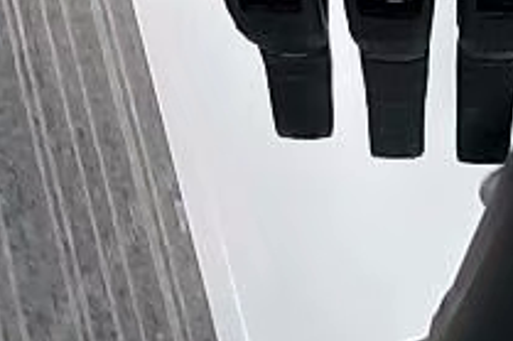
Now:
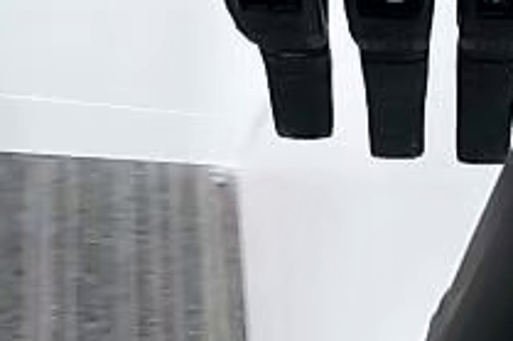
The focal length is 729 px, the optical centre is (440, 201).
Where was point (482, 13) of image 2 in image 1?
on the gripper
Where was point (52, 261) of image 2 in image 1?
out of view
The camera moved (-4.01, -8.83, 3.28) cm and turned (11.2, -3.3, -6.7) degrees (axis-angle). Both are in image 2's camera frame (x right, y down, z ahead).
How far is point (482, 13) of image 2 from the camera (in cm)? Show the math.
Match in image 1: it moves with the camera, so can't triangulate
Depth ≈ 11.2 cm
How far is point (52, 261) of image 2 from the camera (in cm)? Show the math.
Match in image 1: out of view, so can't triangulate
Depth ≈ 59.3 cm
